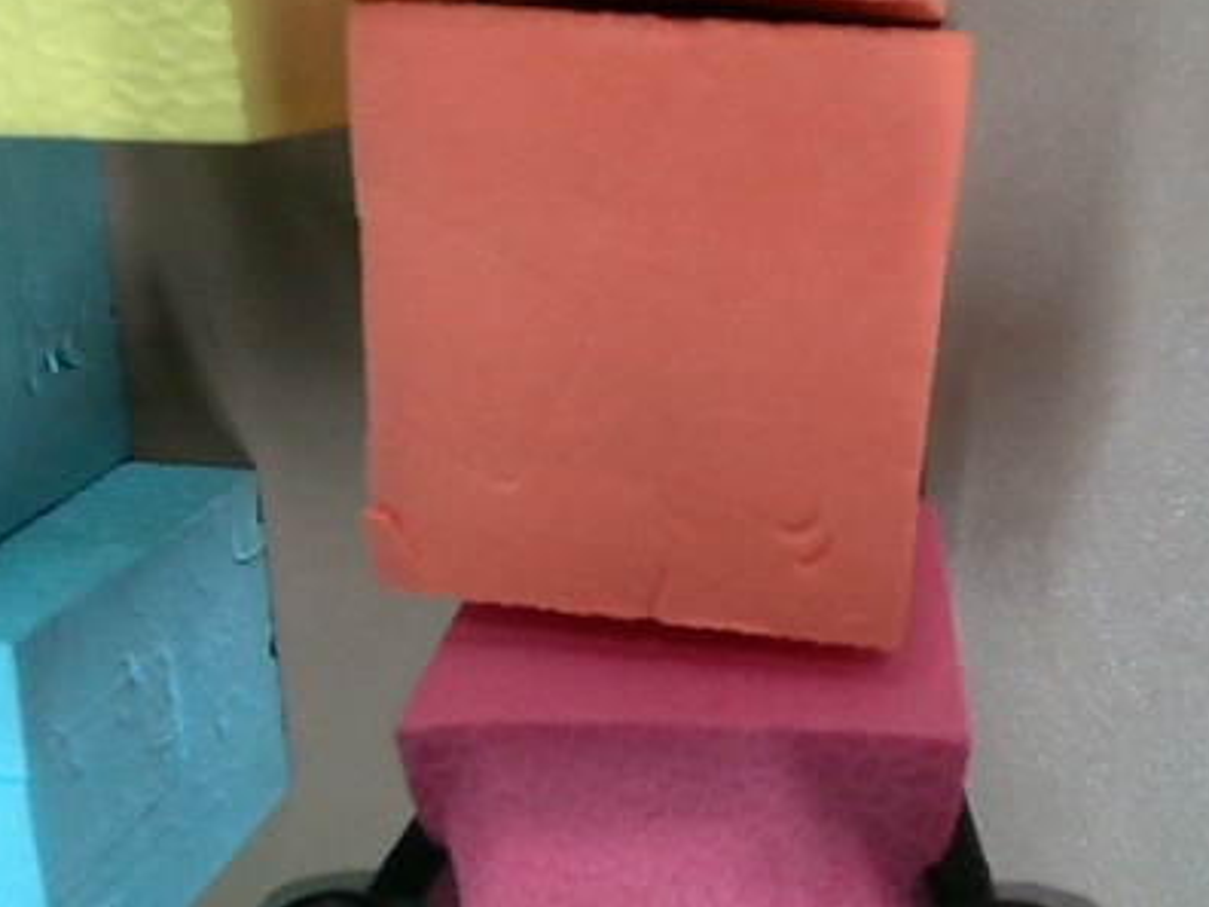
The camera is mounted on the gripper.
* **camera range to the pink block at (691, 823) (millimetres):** 127
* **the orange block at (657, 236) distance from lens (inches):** 4
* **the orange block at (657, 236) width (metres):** 0.06
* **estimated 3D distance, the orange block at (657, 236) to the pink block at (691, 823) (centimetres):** 6
